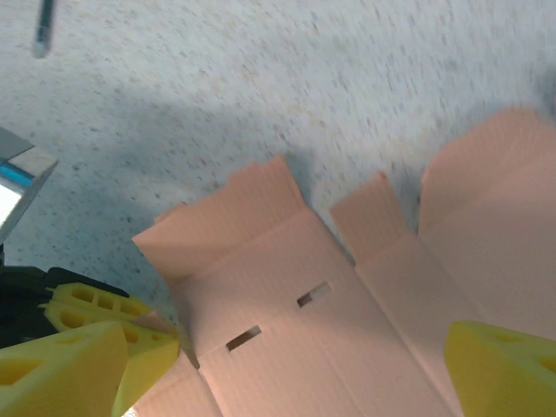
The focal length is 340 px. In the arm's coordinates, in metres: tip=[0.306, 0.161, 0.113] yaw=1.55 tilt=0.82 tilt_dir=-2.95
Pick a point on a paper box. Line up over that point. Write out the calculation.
Paper box: pixel (347, 295)
Going straight down, the gripper lands at: (324, 334)
Error right in the picture ≈ 0.015 m
Error up in the picture ≈ 0.020 m
Picture right, in the arm's axes = (cos(yaw), sin(yaw)) = (cos(1.55), sin(1.55)) = (0.021, 1.000)
Picture up, in the arm's axes = (-sin(yaw), cos(yaw)) = (-1.000, 0.021)
Move = error right * picture right + error up * picture up = 0.015 * (0.021, 1.000) + 0.020 * (-1.000, 0.021) = (-0.020, 0.015) m
Goal = tip + move = (0.306, 0.161) + (-0.020, 0.015) = (0.286, 0.176) m
Length of the move = sqrt((-0.020)^2 + 0.015^2) = 0.025 m
Lined up before the move (within 0.02 m)? 0.025 >= 0.02, so no
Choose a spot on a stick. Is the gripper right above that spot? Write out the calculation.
Stick: pixel (42, 26)
Going straight down, the gripper lands at: (324, 334)
Error right in the picture ≈ -0.257 m
Error up in the picture ≈ 0.280 m
Picture right, in the arm's axes = (cos(yaw), sin(yaw)) = (cos(1.55), sin(1.55)) = (0.021, 1.000)
Picture up, in the arm's axes = (-sin(yaw), cos(yaw)) = (-1.000, 0.021)
Move = error right * picture right + error up * picture up = -0.257 * (0.021, 1.000) + 0.280 * (-1.000, 0.021) = (-0.285, -0.251) m
Goal = tip + move = (0.306, 0.161) + (-0.285, -0.251) = (0.021, -0.090) m
Length of the move = sqrt((-0.285)^2 + (-0.251)^2) = 0.380 m
Lined up (within 0.02 m)? 0.380 >= 0.02, so no
